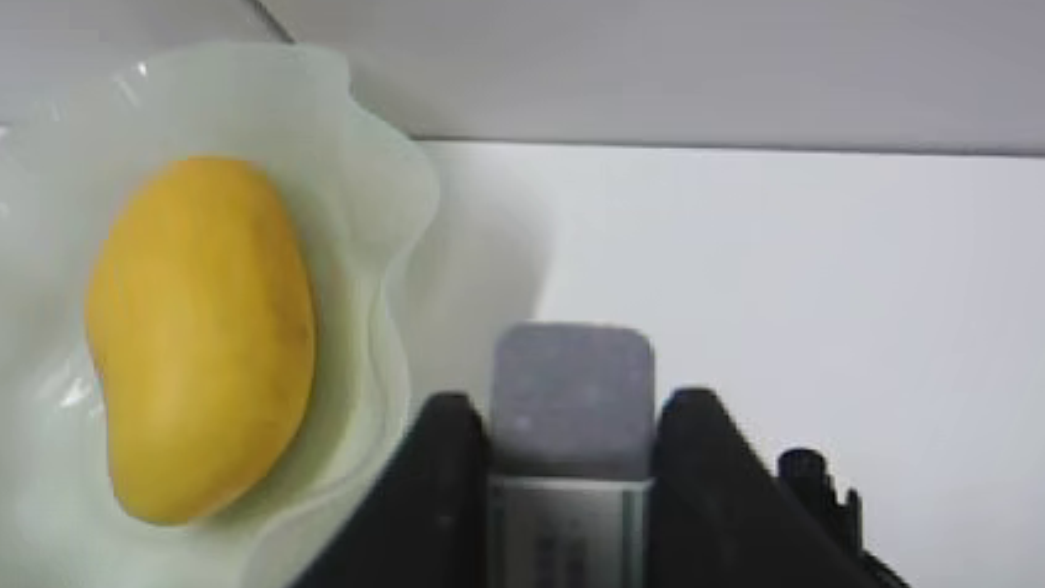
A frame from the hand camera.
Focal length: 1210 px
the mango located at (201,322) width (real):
6.5 cm
